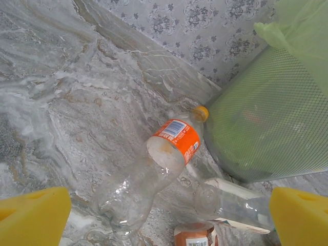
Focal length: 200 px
How should I move, left or right, to get my gripper in line with the bottle at x=154, y=169?
left
How much more must the gripper move forward for its fingers to be level with the bottle at x=154, y=169?
about 14.3cm
